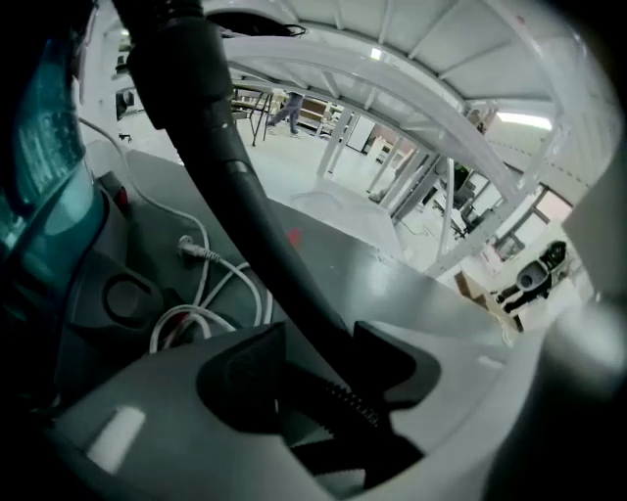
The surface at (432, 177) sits 70.8 centimeters from the camera.
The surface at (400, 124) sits 54.9 centimeters from the camera.
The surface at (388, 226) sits 76.2 centimeters from the camera.
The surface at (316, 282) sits 25.6 centimeters from the camera.
